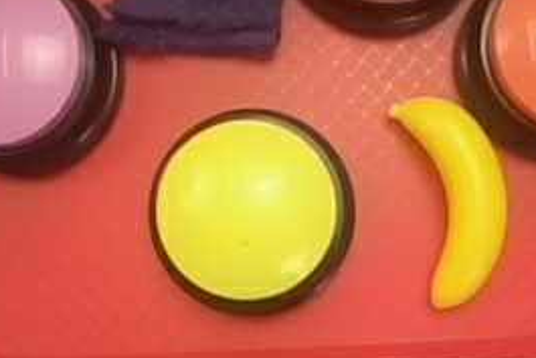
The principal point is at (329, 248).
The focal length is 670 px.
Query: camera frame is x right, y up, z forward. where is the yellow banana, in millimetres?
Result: (56, 20, 276)
